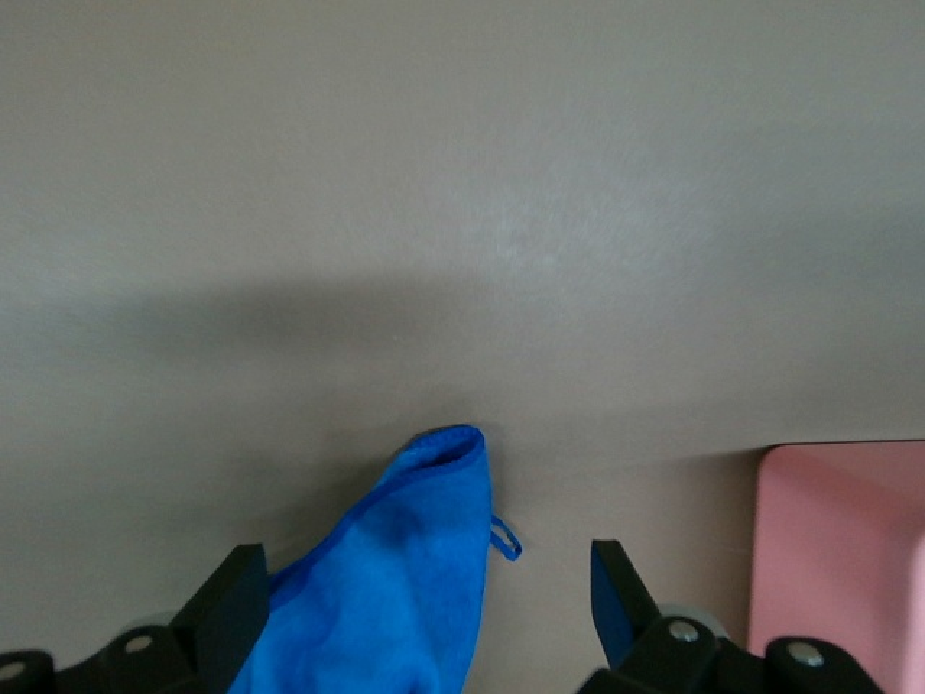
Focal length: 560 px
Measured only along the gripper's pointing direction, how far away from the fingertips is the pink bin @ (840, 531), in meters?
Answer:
0.04 m
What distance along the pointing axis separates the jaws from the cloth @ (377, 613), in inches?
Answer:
3 in
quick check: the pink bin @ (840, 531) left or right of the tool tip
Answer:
right
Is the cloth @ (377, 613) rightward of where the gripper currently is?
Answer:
no
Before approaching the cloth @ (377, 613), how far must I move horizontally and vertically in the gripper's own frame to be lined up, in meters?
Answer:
left 0.03 m, down 0.06 m
